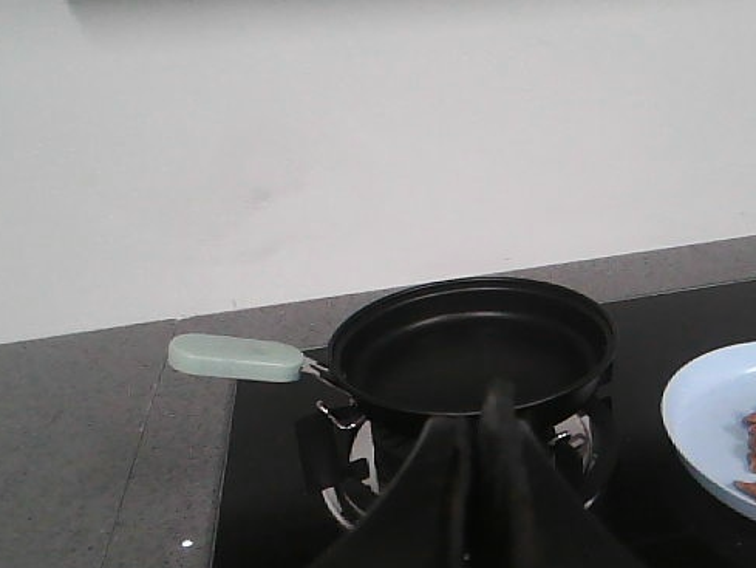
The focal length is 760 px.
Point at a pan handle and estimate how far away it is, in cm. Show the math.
Location: (237, 358)
Opposite edges: (168, 347), (331, 374)
Size in the image = √((331 − 168)² + (374 − 347)²) = 165 px
Actual size ≈ 8.3 cm
Depth = focal length × actual size / size in the image = 760 × 8.3 / 165 = 38.2 cm
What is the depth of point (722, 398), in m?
0.506
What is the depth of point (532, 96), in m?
0.666
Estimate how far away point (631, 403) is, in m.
0.521
